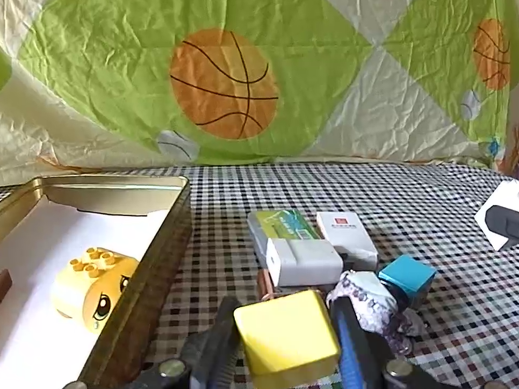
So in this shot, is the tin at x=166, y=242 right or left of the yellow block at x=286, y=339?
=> left
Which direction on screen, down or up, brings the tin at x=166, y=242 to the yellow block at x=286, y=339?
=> down
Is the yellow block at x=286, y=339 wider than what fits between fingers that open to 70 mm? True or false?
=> False
